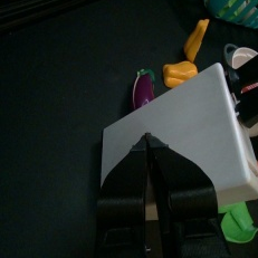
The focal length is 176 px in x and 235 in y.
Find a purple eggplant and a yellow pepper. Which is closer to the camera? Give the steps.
Purple eggplant: pixel (143, 87), depth: about 23.7 cm
Yellow pepper: pixel (179, 75), depth: about 28.8 cm
Depths: 23.7 < 28.8
Answer: purple eggplant
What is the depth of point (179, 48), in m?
0.337
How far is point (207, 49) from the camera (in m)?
0.363
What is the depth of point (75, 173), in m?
0.203
